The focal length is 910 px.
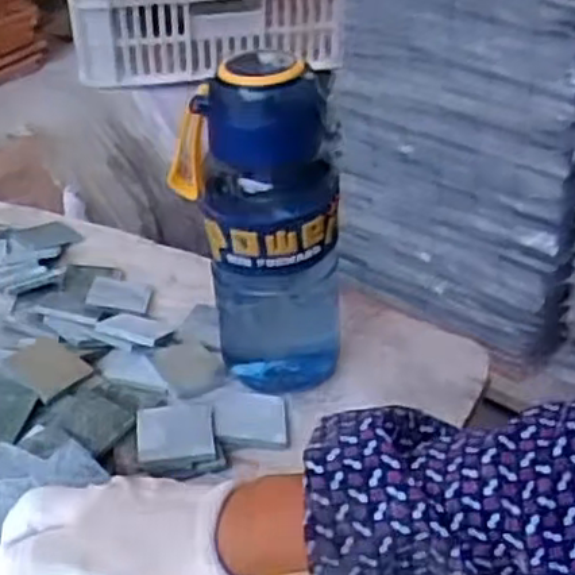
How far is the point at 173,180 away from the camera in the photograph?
23.06 inches

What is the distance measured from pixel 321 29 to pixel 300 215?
2.847 feet

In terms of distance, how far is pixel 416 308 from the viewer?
1340 mm

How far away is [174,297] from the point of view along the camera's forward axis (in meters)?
0.752

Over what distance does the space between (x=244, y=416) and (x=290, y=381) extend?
5.0 cm

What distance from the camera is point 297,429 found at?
60.7cm

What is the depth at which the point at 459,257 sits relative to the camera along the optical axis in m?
1.224

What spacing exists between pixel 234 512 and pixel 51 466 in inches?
5.64

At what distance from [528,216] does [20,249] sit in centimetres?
62.0

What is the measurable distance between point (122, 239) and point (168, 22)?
1.930ft

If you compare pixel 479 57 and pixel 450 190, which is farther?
pixel 450 190

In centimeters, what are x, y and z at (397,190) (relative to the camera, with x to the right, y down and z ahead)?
(14.8, -13.1, 125.4)

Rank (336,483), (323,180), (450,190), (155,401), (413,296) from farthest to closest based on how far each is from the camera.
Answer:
(413,296) → (450,190) → (155,401) → (323,180) → (336,483)

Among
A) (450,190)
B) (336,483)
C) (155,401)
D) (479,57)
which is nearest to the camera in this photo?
(336,483)

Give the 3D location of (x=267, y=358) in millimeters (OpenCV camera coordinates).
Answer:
(-14, 51, 651)

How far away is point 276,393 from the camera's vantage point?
631 millimetres

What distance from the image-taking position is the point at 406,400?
25.47 inches

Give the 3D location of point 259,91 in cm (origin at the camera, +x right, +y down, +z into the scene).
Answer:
(-1.6, -11.2, 52.4)

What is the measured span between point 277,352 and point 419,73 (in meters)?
0.601

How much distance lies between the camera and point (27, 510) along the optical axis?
45.5 cm

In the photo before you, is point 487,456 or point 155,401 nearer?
point 487,456

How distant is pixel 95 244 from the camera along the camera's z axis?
0.822 m

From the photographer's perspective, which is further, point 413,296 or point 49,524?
point 413,296
